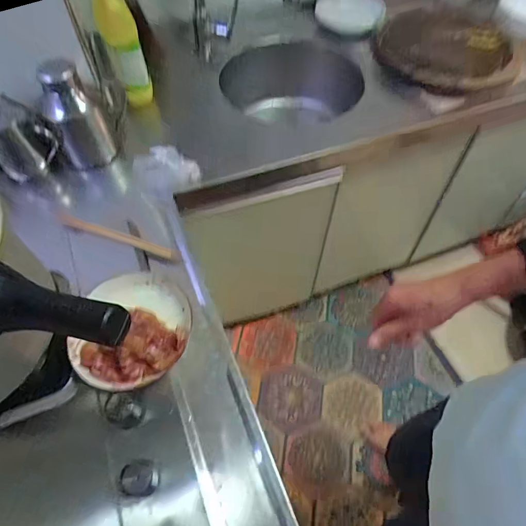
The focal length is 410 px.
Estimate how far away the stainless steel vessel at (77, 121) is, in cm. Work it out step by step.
Edge pixels: (45, 60), (108, 164)
Physical span ≈ 23.3 cm
Span in the image = sqrt((108 - 45)^2 + (164 - 60)^2) = 122 px
Depth = focal length * physical span / span in the image = 410 * 23.3 / 122 = 78.3 cm
